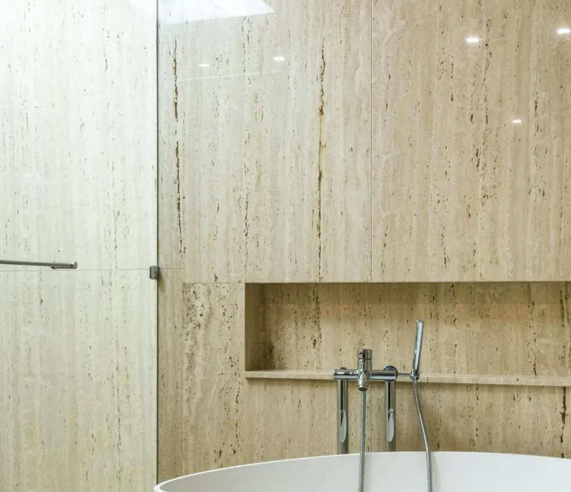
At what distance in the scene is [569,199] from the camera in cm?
334

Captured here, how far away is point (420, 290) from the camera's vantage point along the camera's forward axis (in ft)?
11.8

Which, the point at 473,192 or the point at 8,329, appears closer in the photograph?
the point at 8,329

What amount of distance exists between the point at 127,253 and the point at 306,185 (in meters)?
0.69

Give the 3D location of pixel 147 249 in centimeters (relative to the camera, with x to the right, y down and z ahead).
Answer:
(-51, 1, 360)

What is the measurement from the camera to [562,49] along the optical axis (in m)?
3.37

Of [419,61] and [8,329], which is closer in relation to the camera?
[8,329]

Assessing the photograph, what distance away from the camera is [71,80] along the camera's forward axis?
312 cm

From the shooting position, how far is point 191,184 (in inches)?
146

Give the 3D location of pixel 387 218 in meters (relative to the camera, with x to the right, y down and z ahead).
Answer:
(0.36, -0.10, 3.48)

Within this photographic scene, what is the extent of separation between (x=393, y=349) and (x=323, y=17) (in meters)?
1.23

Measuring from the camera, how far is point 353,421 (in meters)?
3.48

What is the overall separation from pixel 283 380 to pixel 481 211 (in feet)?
3.03

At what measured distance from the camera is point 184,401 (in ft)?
12.1

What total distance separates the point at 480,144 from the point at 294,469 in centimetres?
127

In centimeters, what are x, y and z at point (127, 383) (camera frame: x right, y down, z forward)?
(-56, 49, 342)

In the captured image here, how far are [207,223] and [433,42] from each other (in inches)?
40.5

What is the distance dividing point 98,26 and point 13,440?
141 cm

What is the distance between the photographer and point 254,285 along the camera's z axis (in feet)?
12.2

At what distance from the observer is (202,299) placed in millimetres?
3674
